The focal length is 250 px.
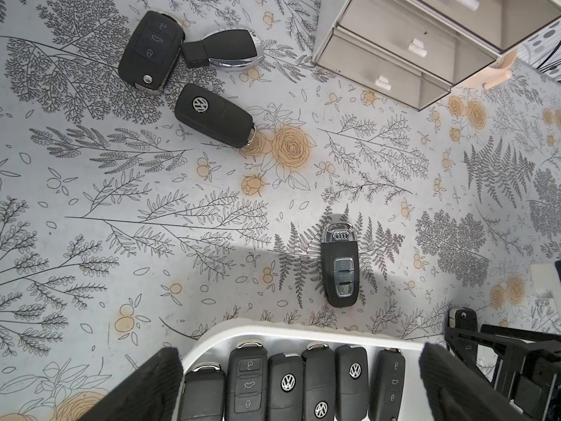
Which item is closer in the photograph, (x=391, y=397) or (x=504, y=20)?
(x=504, y=20)

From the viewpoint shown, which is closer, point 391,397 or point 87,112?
point 87,112

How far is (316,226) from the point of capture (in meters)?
0.26

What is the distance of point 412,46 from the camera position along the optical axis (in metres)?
0.22

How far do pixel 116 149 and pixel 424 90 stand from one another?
315 millimetres

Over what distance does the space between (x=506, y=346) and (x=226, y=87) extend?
0.34 metres

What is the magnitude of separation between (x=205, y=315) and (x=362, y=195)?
196 millimetres

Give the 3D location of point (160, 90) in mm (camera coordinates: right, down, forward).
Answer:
(-102, -96, 224)

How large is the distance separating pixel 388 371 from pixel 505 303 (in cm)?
22.3

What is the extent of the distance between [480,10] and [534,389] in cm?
29.3

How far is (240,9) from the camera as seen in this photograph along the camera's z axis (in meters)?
0.26

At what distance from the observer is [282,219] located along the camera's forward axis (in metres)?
0.25

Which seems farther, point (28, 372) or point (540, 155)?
point (540, 155)

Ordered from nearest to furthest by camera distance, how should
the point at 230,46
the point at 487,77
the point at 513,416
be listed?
the point at 513,416 < the point at 230,46 < the point at 487,77

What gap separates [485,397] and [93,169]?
0.26 metres

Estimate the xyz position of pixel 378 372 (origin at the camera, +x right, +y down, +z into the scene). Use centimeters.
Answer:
(9.8, 15.2, 24.3)

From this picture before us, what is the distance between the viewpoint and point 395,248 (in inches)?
11.14

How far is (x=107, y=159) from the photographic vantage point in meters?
0.21

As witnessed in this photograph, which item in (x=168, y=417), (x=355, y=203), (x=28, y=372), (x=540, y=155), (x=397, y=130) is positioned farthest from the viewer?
(x=540, y=155)

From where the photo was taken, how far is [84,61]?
21.7 centimetres

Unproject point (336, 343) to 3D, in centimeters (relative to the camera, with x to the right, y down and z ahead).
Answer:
(5.6, 12.4, 24.5)

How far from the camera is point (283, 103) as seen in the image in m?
0.26

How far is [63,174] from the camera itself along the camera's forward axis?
0.670ft
